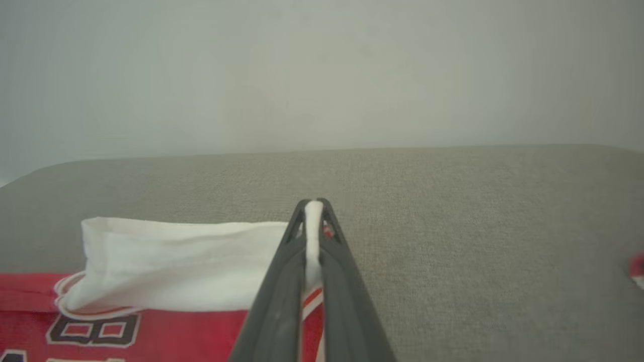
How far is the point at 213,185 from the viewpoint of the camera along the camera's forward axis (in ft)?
0.97

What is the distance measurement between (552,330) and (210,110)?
1.930 ft

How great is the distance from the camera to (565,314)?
136 millimetres

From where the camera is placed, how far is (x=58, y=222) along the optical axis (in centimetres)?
26.2

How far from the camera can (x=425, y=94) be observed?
43.0 cm

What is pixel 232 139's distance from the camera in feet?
1.78

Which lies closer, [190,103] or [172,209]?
[172,209]

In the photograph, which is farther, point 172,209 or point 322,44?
point 322,44

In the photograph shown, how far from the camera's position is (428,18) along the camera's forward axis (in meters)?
0.37

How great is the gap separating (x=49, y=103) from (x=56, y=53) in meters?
0.14

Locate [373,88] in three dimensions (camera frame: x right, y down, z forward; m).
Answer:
(0.090, -0.199, 0.439)

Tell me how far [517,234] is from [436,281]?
0.268ft

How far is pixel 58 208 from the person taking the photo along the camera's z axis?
11.30 inches

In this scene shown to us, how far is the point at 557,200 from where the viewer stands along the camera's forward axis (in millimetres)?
213

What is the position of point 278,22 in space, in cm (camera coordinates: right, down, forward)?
(-7.4, -29.5, 40.6)

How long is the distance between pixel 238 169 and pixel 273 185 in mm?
73

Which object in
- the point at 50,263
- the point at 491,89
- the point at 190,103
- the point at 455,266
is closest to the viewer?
the point at 455,266
